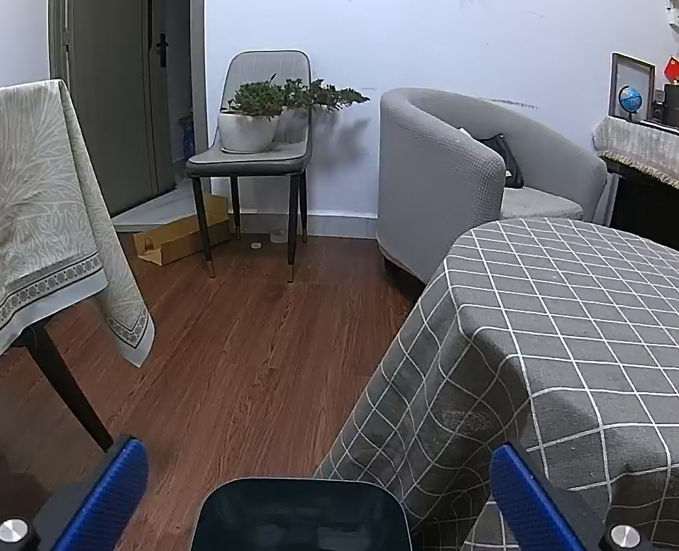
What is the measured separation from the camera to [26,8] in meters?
1.404

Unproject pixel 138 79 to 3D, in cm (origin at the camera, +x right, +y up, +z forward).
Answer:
(-121.1, 124.9, 230.0)

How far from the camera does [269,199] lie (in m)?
1.936

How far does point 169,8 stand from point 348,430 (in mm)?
2930

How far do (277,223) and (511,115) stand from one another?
1.120 meters

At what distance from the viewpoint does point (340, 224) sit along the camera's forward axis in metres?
1.951

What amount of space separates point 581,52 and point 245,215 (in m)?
1.710

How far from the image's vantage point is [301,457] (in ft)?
2.714

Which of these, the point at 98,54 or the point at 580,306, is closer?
the point at 580,306

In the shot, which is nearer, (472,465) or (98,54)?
(472,465)

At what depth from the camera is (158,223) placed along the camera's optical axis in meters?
2.190

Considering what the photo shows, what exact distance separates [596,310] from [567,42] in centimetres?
174.5

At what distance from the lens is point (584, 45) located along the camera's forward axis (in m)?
1.490

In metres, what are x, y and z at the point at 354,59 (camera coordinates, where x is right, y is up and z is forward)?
(0.070, 0.896, 1.651)

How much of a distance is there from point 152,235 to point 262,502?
62.33 inches

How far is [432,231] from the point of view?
4.064 feet

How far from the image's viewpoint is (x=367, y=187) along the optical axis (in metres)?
1.886

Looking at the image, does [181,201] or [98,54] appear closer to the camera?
[98,54]

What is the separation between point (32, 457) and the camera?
737mm

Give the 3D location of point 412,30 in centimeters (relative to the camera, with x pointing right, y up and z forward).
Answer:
(30.8, 101.1, 157.6)

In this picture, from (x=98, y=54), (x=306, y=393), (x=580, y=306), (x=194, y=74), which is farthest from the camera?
(x=98, y=54)

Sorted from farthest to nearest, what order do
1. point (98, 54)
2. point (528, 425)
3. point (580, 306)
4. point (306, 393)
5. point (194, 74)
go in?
point (98, 54), point (194, 74), point (306, 393), point (580, 306), point (528, 425)

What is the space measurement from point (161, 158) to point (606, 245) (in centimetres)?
273.7
